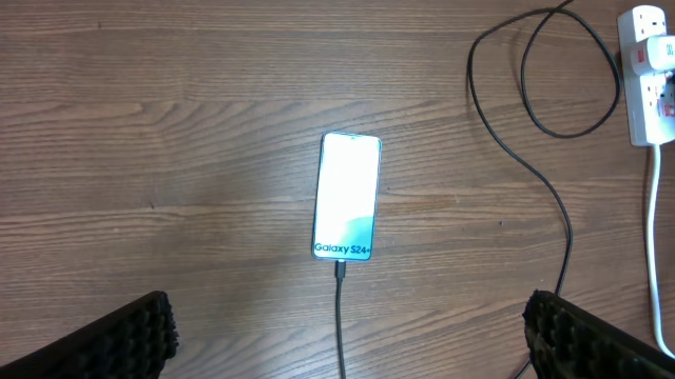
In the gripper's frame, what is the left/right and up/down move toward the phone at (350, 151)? right: 0.015 m and down: 0.075 m
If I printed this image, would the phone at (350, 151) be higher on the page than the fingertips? yes
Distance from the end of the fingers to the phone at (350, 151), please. roughly 0.350 m
